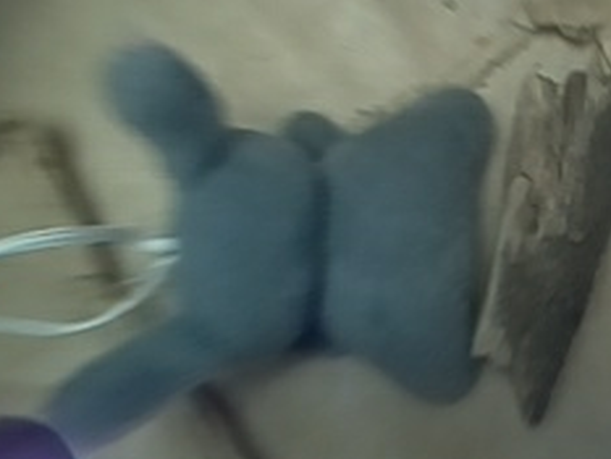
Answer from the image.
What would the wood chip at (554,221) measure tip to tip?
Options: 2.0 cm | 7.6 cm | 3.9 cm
7.6 cm
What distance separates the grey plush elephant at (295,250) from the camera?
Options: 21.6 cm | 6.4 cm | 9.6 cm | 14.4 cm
14.4 cm
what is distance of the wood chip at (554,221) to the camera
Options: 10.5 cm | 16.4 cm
16.4 cm
